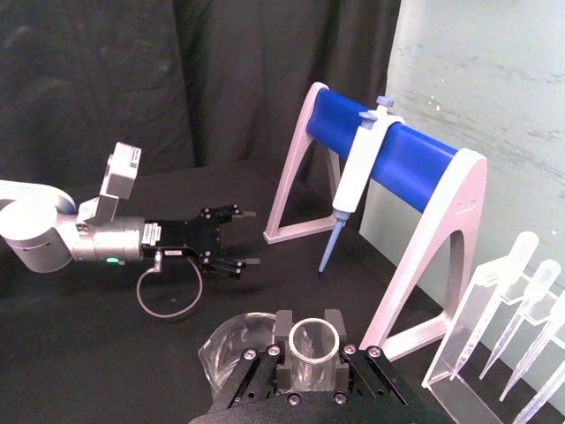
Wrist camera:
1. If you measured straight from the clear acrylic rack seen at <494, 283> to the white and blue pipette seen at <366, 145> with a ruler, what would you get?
About 7.4 inches, straight-line.
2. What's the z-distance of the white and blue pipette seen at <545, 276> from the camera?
Looks like 10.8 inches.
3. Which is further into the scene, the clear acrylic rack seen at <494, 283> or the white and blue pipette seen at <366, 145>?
My answer is the white and blue pipette.
